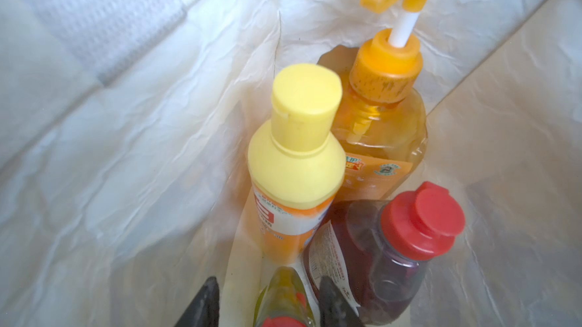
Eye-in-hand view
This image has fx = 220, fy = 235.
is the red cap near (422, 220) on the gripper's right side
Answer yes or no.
yes
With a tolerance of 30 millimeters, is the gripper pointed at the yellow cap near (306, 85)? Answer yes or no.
no
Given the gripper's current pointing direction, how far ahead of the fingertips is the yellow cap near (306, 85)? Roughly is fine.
24 millimeters
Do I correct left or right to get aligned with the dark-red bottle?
right
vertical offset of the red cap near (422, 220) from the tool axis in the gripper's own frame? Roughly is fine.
up 26 millimeters
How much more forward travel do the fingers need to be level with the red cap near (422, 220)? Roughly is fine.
11 millimeters
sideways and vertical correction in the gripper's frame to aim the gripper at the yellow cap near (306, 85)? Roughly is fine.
right 14 millimeters, then up 75 millimeters
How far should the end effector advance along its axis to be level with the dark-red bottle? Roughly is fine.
29 millimeters
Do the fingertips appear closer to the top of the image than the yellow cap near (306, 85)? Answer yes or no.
no
